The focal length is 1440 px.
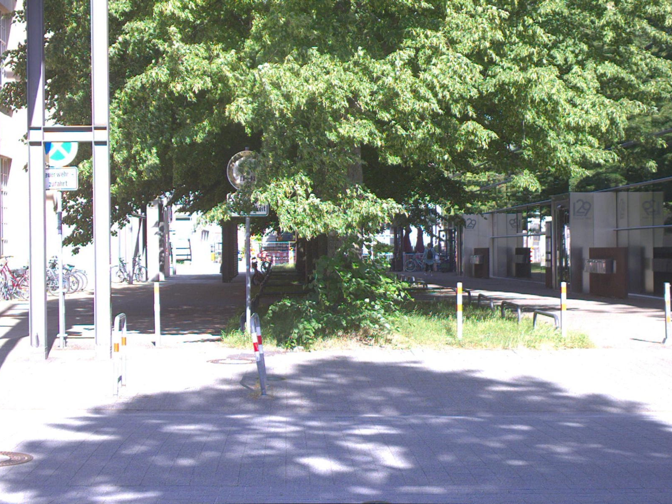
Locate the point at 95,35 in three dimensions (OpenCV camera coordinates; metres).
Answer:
(-3.64, -3.25, 21.73)

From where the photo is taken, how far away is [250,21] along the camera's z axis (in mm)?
21881

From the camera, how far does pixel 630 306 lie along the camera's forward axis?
3100cm

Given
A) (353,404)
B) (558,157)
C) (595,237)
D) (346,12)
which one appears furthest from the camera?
(595,237)

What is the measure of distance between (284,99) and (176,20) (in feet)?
9.15

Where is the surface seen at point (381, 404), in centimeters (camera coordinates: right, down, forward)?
(47, 157, 1493)

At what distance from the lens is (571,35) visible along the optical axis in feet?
78.1

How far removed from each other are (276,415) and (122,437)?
2684 mm

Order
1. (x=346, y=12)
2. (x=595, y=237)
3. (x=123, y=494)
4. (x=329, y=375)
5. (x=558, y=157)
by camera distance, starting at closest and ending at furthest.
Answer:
(x=123, y=494) → (x=329, y=375) → (x=346, y=12) → (x=558, y=157) → (x=595, y=237)

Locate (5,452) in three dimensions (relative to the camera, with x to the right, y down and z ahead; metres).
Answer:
(-2.52, 1.53, 11.00)

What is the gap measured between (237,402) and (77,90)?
1266 centimetres

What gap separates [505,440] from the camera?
12102 mm

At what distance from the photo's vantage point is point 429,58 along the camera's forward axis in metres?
18.3

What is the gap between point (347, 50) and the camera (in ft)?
59.4

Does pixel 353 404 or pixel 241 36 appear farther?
pixel 241 36

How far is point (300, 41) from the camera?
18.1 metres

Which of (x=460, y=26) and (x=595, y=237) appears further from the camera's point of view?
(x=595, y=237)

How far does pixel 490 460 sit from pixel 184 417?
4.08 metres

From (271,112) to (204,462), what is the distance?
808 cm

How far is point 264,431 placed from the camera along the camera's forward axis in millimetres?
12587

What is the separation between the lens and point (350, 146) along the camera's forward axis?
70.0ft

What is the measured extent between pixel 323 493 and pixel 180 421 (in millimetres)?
4133

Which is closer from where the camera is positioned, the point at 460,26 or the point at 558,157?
the point at 460,26
